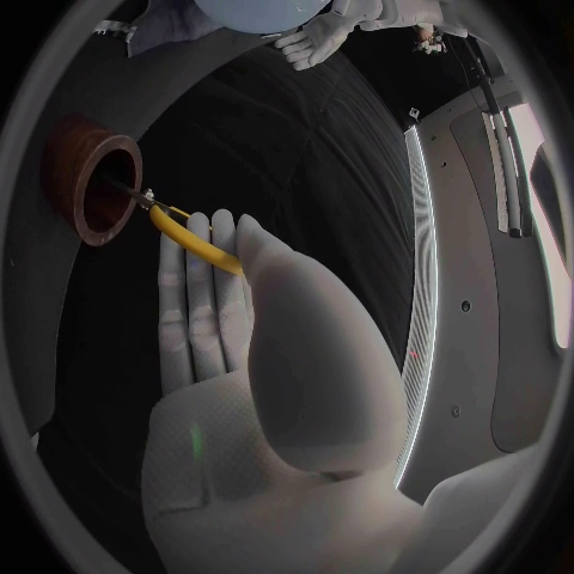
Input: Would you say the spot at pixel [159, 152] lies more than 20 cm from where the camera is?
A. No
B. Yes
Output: B
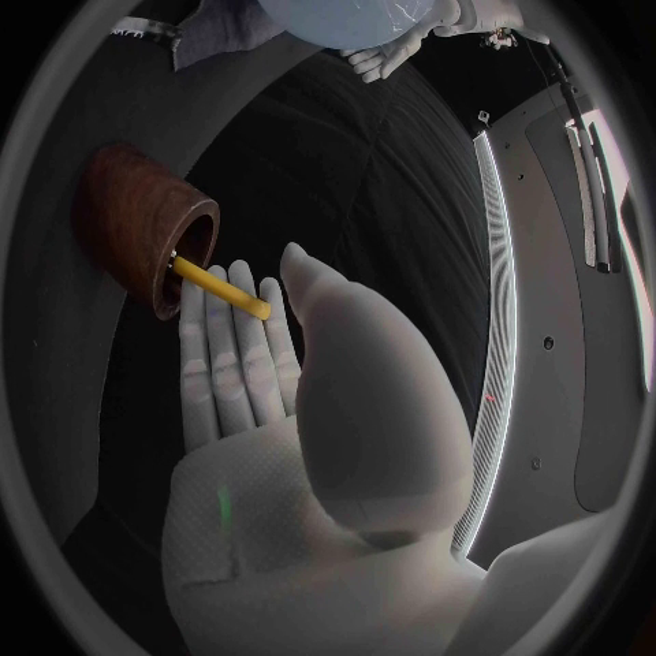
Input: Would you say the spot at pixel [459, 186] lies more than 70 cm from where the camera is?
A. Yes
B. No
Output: A
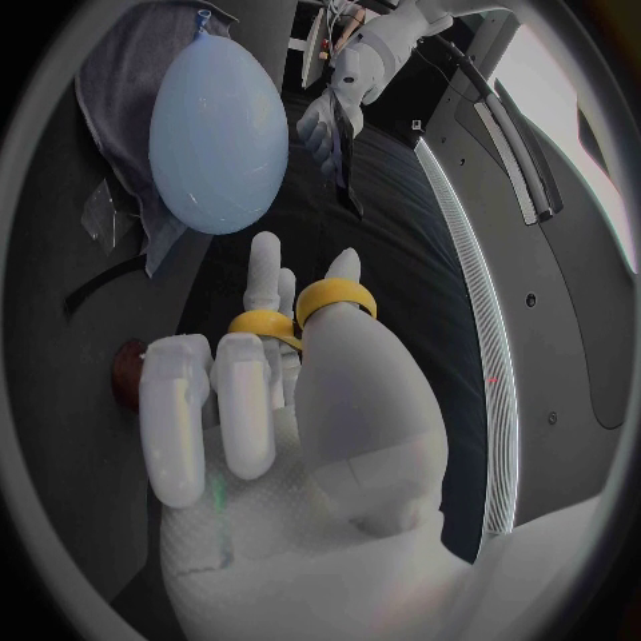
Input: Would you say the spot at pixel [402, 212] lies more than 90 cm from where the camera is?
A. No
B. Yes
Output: B
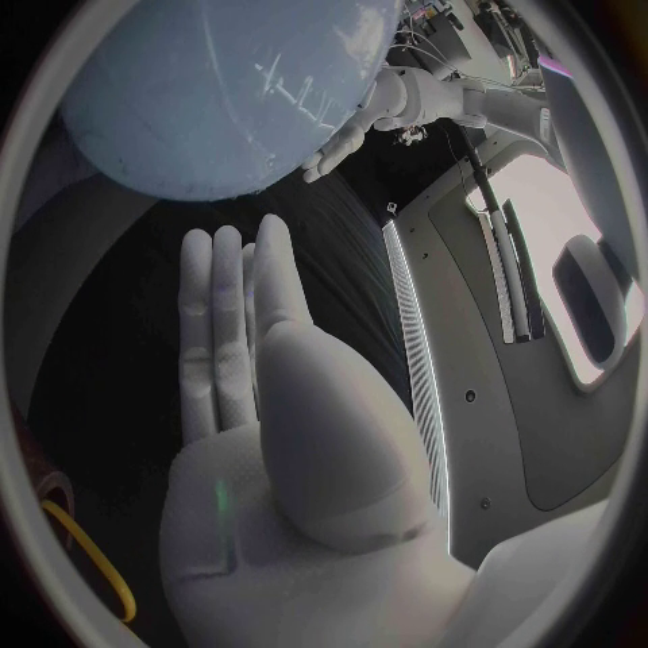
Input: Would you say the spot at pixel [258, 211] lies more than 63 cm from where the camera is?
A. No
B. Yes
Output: B
